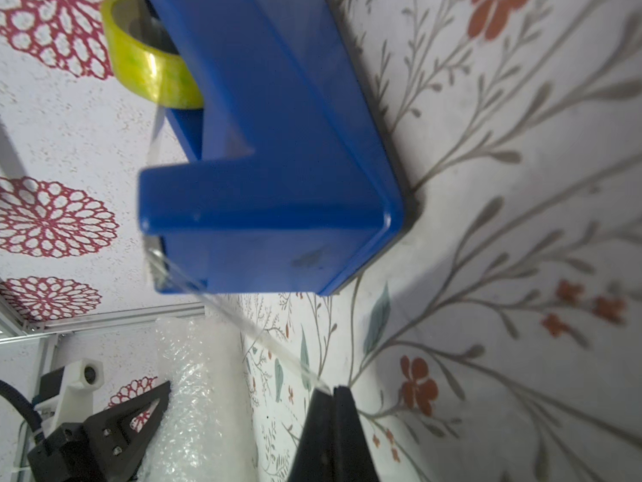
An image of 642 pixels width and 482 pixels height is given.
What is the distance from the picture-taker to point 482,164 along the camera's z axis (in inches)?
2.49

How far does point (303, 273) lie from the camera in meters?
0.096

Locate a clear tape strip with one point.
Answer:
[263,337]

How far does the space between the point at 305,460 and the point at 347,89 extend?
9.4 cm

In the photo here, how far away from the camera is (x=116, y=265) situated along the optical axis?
26.57 inches

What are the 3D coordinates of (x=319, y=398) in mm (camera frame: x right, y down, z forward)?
(0, 44, 87)

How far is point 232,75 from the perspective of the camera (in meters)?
0.078

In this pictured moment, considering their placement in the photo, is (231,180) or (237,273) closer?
(231,180)

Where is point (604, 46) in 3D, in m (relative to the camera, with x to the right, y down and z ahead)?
(0.045, -0.029, 0.044)

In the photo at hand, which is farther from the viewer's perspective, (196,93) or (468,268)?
(196,93)

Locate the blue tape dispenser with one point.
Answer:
(272, 166)

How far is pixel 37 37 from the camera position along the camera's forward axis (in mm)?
339

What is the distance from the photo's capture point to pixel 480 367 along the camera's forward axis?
2.57 inches

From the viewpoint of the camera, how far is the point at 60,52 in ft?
1.164

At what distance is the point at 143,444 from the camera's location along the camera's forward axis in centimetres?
28.1

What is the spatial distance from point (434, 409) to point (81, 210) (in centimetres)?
65.6

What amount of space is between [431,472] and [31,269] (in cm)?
81.8

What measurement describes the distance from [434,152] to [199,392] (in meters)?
0.315

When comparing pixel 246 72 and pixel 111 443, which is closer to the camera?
pixel 246 72
